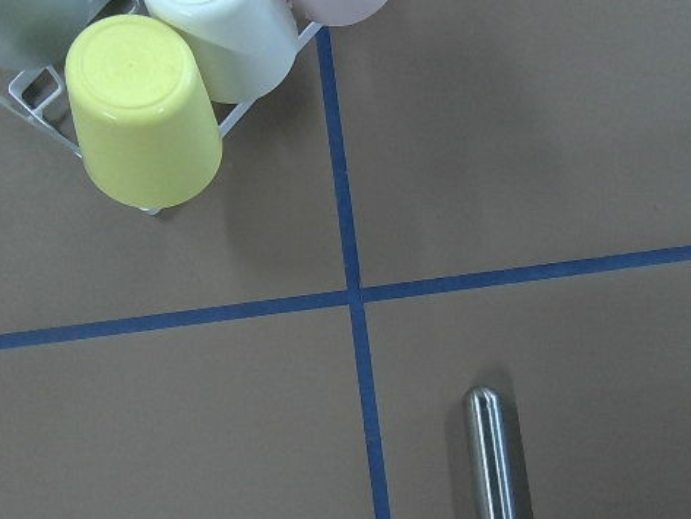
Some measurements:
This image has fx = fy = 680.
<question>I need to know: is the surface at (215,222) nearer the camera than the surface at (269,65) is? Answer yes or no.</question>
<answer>No.</answer>
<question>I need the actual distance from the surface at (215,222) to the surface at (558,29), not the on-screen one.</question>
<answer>Approx. 268 millimetres.</answer>
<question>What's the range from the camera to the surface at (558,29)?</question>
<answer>Approx. 465 millimetres.</answer>
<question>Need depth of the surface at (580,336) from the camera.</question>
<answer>Approx. 434 millimetres.</answer>
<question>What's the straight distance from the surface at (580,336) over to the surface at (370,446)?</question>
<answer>Approx. 154 millimetres.</answer>
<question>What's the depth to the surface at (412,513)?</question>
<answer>Approx. 426 millimetres.</answer>
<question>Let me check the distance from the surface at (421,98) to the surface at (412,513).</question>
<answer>Approx. 274 millimetres.</answer>
